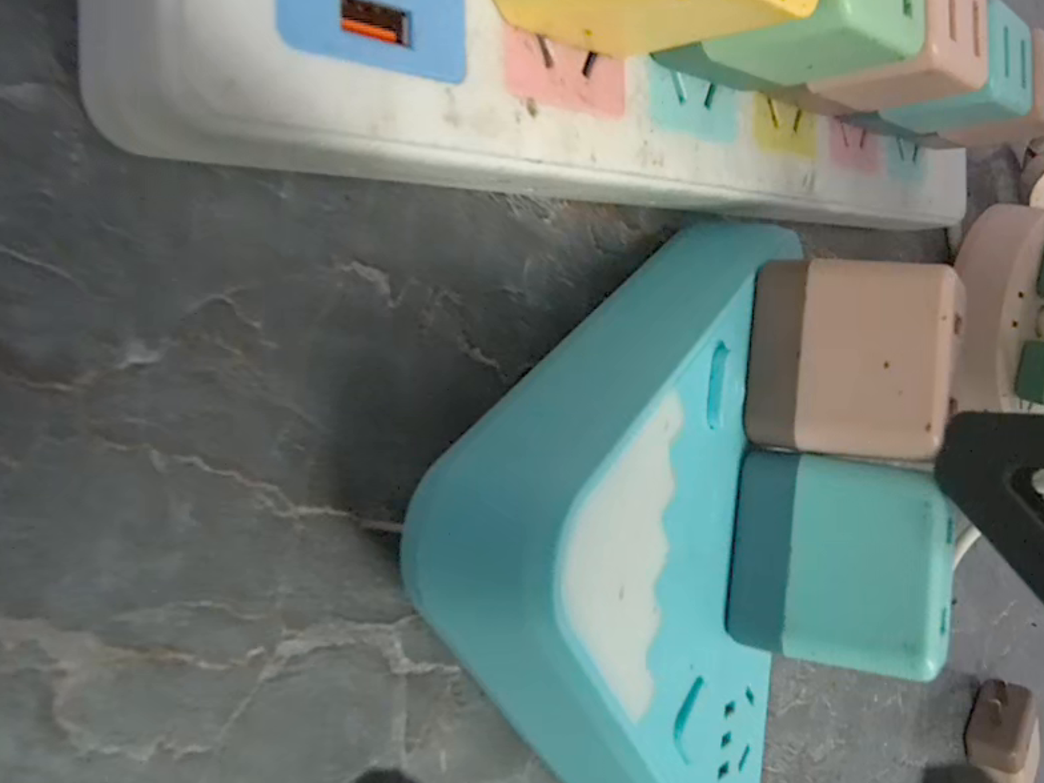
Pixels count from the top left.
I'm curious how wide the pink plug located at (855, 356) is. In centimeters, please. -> 4.3
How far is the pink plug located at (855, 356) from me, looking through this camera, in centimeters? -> 19.4
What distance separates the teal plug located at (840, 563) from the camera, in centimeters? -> 19.0
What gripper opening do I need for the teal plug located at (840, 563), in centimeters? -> 4.6
